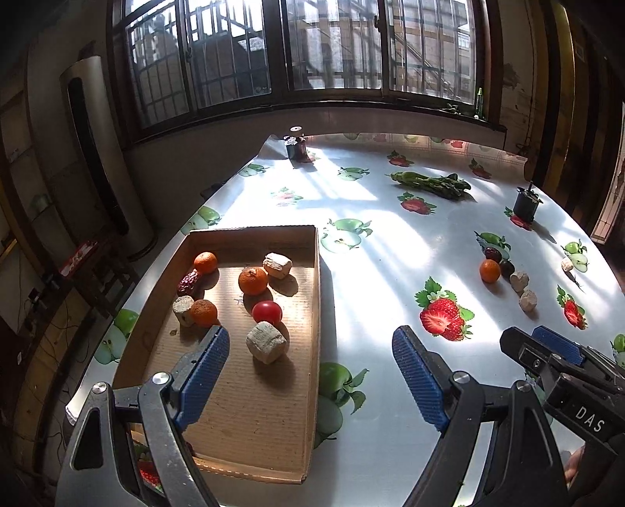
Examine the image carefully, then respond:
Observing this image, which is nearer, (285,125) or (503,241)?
(503,241)

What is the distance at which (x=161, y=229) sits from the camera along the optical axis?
6.134 feet

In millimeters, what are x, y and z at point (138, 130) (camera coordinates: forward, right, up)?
(1379, -1439, 1104)

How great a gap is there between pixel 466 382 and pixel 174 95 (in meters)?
2.10

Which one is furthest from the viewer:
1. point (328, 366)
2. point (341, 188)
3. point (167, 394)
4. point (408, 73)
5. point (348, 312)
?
point (408, 73)

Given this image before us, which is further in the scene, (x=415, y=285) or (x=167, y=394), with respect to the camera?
(x=415, y=285)

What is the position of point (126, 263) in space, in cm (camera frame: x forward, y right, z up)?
(124.2, -121.8, -0.8)

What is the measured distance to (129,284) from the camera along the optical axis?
4.201ft

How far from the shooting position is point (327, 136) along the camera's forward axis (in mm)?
673

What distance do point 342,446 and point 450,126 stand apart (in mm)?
1466

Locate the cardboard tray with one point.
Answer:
(314, 312)

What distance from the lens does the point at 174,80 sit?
1.19 meters

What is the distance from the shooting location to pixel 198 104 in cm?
128.8

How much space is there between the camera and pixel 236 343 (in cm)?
23.7

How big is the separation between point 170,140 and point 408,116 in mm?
1544

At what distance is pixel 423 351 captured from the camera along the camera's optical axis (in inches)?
3.37

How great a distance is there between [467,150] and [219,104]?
4.819 feet

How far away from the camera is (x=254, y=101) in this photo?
1226 mm
